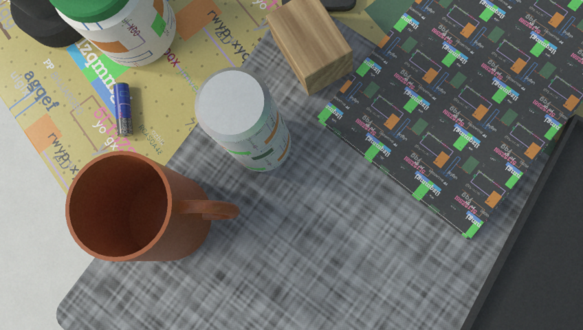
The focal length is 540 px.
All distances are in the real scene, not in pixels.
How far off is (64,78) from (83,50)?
0.108ft

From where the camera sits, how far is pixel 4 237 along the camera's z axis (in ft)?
4.446

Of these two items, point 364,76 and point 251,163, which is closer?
point 251,163

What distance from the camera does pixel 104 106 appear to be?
1.703ft

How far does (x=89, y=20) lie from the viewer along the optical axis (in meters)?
0.423

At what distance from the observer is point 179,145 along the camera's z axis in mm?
504

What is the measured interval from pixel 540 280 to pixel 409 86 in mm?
196

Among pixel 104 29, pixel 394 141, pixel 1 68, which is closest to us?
pixel 104 29

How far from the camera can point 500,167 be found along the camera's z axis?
1.485 ft

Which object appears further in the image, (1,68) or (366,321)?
(1,68)

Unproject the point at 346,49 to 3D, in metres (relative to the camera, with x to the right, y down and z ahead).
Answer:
(0.045, -0.096, 0.448)

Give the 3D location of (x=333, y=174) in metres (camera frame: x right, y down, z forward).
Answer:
(0.037, 0.008, 0.483)

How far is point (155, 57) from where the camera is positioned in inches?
20.11

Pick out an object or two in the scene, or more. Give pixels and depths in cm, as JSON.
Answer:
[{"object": "mug", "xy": [136, 210], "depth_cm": 49.2}, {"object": "can", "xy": [243, 118], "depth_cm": 36.0}, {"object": "block", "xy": [311, 43], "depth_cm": 45.2}, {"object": "battery", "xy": [123, 110], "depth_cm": 50.2}]

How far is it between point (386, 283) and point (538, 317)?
4.91 inches

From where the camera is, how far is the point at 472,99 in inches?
18.31

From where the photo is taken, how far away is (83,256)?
52.16 inches

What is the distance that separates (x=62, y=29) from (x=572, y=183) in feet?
1.559
